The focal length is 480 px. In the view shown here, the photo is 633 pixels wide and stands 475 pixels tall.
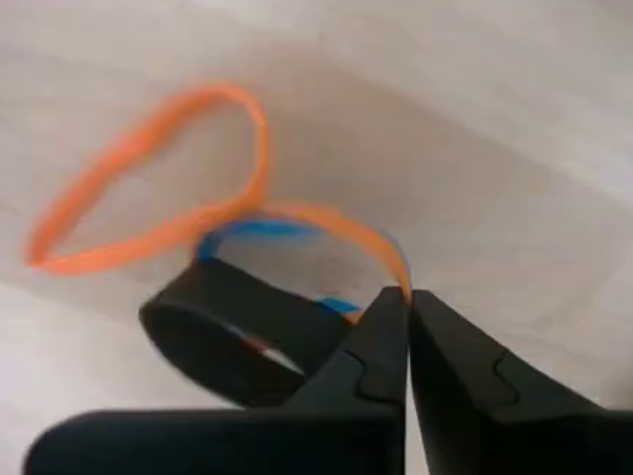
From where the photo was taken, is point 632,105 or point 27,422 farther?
point 27,422

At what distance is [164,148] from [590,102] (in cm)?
11.2

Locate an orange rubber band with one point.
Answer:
(157, 167)

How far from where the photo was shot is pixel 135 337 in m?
0.154

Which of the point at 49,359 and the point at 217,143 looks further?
the point at 49,359

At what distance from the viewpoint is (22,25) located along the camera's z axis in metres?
0.121

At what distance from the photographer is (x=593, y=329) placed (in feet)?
0.467

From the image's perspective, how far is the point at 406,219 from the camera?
13.3cm

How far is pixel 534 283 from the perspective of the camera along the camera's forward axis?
5.42 inches

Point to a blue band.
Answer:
[278,229]

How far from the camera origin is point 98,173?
0.440 ft

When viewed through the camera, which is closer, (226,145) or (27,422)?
(226,145)

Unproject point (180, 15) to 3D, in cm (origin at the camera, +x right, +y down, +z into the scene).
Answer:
(-3.2, -5.3, 11.7)

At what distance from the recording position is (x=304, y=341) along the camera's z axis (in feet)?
0.398

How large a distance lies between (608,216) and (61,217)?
154mm

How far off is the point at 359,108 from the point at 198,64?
1.62 inches

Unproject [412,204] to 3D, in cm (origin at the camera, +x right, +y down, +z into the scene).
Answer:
(2.7, -0.9, 13.1)

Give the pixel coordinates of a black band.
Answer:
(223, 340)

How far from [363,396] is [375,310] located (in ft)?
0.106

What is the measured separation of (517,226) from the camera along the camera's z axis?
0.131 meters
